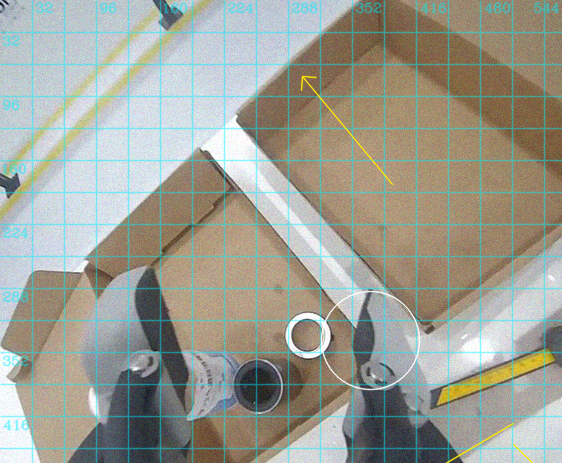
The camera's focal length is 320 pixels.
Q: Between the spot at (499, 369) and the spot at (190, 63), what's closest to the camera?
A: The spot at (499, 369).
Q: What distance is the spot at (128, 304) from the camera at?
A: 10.2 centimetres.
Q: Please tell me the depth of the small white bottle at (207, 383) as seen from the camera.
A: 25.9 centimetres.
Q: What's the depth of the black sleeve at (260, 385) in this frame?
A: 27.9 centimetres.
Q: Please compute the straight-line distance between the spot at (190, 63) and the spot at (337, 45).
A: 168.0 centimetres.
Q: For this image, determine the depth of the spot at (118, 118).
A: 190.9 centimetres.
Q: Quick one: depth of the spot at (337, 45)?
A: 42.3 centimetres.
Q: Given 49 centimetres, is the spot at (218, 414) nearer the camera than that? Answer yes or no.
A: Yes.
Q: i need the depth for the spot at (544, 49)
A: 32.4 centimetres.
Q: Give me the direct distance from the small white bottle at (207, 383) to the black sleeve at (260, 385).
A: 5.2 centimetres.
